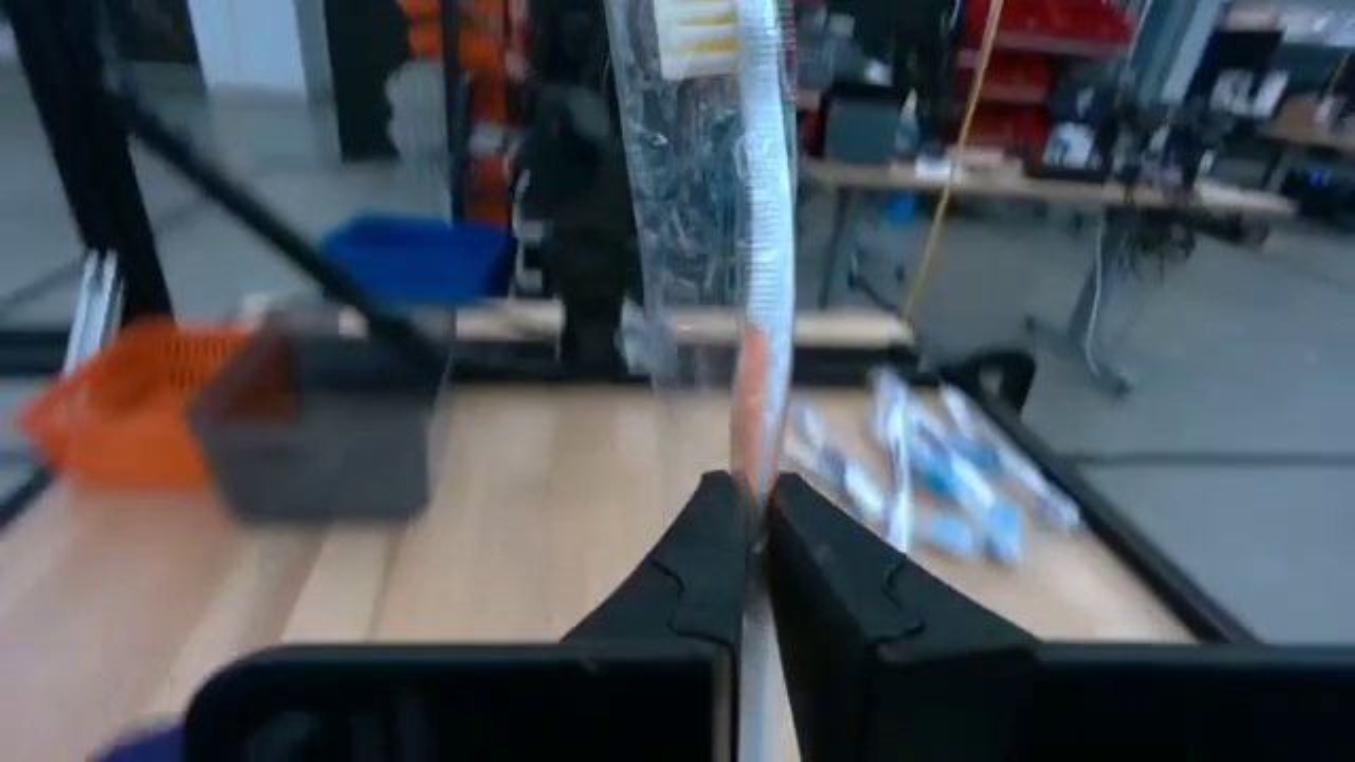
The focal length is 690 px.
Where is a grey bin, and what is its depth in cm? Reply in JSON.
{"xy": [322, 384], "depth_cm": 55.5}
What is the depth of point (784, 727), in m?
0.34
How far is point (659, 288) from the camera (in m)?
0.11
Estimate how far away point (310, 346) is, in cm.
54.2
